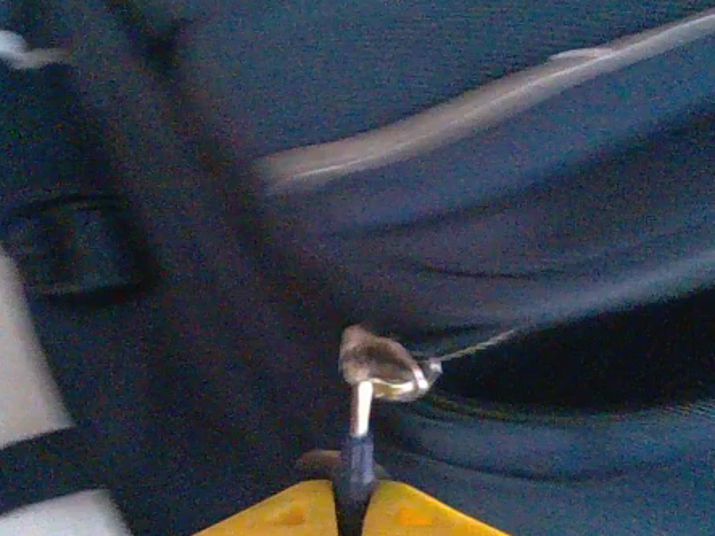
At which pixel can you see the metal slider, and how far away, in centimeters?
(385, 362), 9.2 centimeters

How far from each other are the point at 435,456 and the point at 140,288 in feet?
0.436

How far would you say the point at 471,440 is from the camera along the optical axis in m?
0.125

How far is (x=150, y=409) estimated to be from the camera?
0.702 feet

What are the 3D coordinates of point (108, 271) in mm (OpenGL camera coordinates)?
(-86, -1, -217)

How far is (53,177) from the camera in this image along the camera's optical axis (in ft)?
0.726

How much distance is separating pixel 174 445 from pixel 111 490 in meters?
0.033

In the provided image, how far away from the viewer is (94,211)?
220 mm

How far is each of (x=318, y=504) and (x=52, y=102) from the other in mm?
205

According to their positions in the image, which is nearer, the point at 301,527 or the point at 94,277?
the point at 301,527

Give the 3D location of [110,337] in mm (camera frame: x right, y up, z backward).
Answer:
(-88, -25, -222)

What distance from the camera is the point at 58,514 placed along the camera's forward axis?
221 mm

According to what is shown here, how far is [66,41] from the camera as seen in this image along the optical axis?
23.3cm

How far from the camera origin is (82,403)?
0.737ft

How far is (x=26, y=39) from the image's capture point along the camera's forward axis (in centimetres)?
23.7
